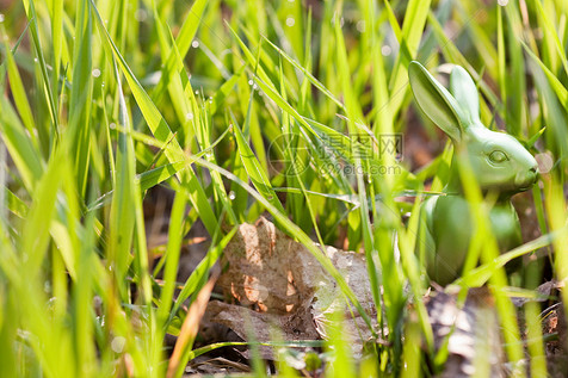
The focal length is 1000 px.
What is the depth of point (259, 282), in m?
0.45
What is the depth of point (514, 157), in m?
0.43
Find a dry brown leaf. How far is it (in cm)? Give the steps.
Position in the image: (286, 289)
Edges: (221, 276), (374, 307)
Span in pixels = √((374 − 221)² + (307 − 276)²) = 156 px
True span ≈ 7.0 cm
Distance from the camera = focal length × true span / span in pixels = 1000 × 7.0 / 156 = 44.9 cm
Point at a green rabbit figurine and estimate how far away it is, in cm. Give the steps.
Position in the image: (486, 168)
Edges: (460, 68), (460, 273)
Span in pixels = 273 − 68 = 205 px
True span ≈ 9.1 cm
Distance from the camera = focal length × true span / span in pixels = 1000 × 9.1 / 205 = 44.4 cm
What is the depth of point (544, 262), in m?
0.46
